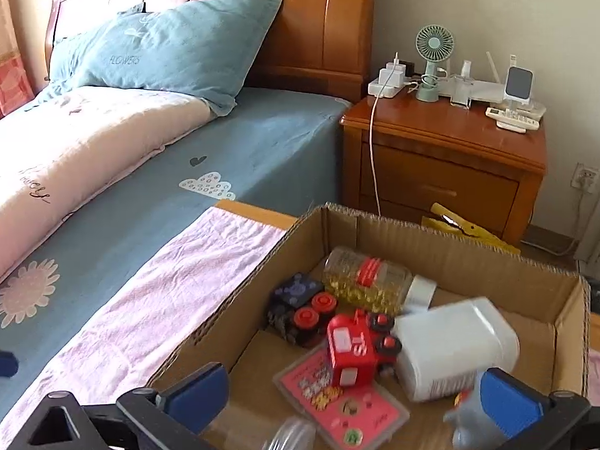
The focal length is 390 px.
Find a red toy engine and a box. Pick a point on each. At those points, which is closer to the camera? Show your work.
Red toy engine: at (362, 345), depth ≈ 26.1 cm
Box: at (542, 300), depth ≈ 32.3 cm
Depths: 26.1 < 32.3
Closer to the camera: red toy engine
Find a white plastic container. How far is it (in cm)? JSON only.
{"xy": [449, 343], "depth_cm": 26.4}
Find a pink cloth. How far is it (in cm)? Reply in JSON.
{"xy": [122, 345], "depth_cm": 31.7}
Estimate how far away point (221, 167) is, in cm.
71.5
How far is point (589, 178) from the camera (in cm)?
107.4
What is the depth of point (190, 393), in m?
0.102
